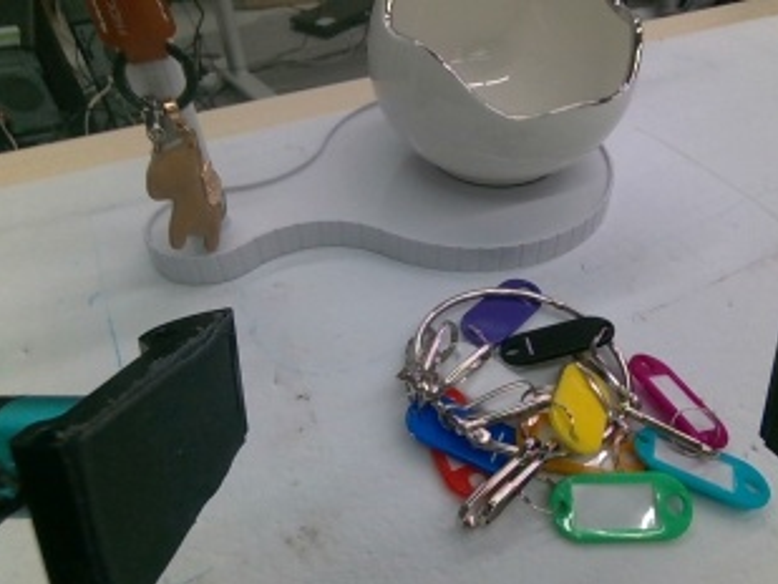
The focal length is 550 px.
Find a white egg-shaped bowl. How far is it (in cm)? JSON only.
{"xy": [502, 74], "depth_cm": 32.5}
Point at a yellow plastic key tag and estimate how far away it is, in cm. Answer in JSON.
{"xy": [580, 411], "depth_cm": 19.4}
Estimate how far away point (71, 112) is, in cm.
126.9
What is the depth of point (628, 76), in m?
0.256
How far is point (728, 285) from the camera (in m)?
0.266
